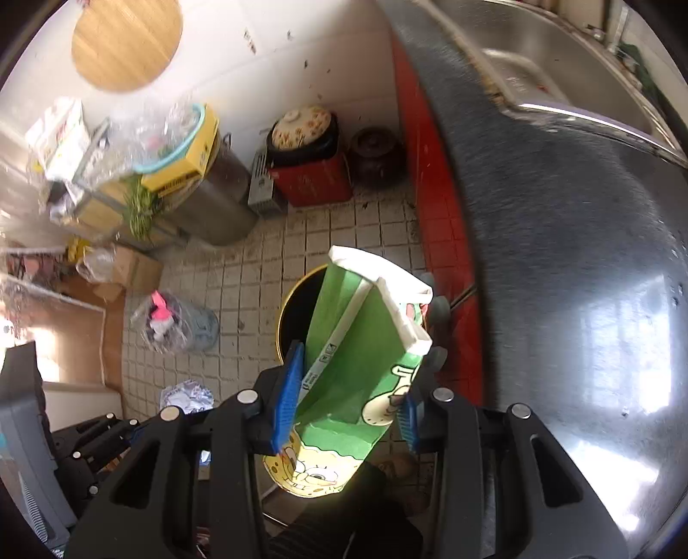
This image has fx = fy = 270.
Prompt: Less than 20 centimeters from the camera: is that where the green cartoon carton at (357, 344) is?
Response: Yes.

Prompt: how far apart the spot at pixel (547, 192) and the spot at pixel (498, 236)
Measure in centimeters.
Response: Approx. 5.6 centimeters.

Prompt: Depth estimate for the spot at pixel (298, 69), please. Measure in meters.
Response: Approx. 0.648 meters.

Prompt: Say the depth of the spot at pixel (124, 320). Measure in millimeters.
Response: Approx. 1170 millimeters.

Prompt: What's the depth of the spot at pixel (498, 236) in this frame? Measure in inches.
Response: Approx. 5.1 inches.

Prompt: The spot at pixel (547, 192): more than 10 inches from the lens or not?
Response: No.

